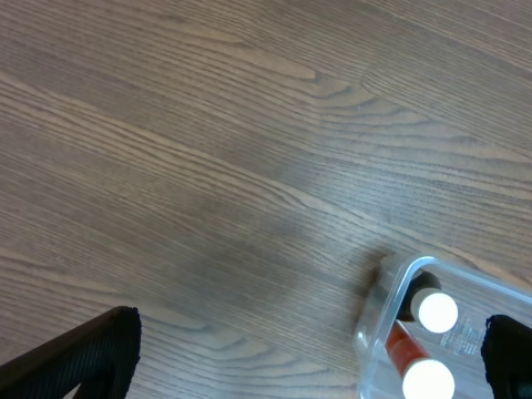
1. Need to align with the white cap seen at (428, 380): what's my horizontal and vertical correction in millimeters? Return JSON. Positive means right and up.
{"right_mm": 79, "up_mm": -140}
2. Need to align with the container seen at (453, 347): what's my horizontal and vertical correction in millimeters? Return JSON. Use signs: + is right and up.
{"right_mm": 152, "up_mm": -235}
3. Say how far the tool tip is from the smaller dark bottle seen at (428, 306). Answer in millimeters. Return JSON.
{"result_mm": 194}
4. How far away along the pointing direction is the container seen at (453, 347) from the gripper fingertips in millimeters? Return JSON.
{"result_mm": 202}
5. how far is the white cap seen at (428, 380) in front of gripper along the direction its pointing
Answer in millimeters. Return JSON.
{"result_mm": 90}
